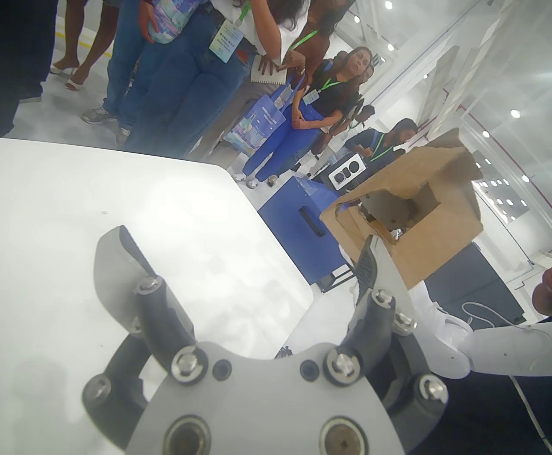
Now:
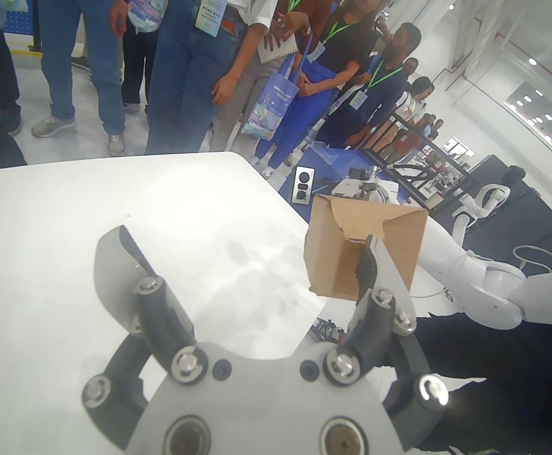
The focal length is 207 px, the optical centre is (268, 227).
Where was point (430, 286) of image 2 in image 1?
hidden
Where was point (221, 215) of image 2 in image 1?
[201, 227]
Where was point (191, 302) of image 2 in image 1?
hidden
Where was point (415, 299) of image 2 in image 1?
hidden
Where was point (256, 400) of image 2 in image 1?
on the gripper
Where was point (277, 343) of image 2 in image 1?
hidden
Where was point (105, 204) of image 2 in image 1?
[79, 196]
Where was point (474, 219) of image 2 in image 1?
hidden
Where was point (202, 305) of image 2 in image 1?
hidden
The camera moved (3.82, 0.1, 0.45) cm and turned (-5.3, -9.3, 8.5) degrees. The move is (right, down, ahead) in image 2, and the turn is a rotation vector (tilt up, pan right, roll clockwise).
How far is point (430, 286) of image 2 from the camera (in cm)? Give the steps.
Same point in image 1: hidden, so can't triangulate
Depth ≈ 246.6 cm
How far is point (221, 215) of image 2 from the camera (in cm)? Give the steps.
Same point in image 1: (201, 227)
Lens distortion: small
With the camera's turn undone = (201, 227) rotated by (5.3, 9.3, -8.5) degrees = (236, 215)
Parallax in x = 236 - 221 = 15 px
Pixels from centre = 236 - 268 = -32 px
Depth = (focal length * move right - pixels from centre * move ahead) / parallax = (207 * 3.82 - (-32) * 0.45) / 15 = (790.74 - (-14.4)) / 15 = 805.14 / 15 = 53.7 cm
